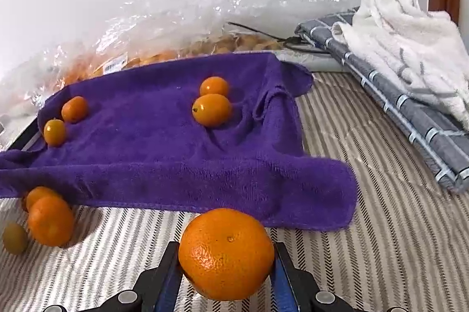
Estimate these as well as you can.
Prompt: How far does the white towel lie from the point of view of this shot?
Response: 6.4 in

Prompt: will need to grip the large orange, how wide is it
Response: 1.6 in

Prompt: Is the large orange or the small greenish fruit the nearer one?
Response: the large orange

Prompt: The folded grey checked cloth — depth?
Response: 6.4 in

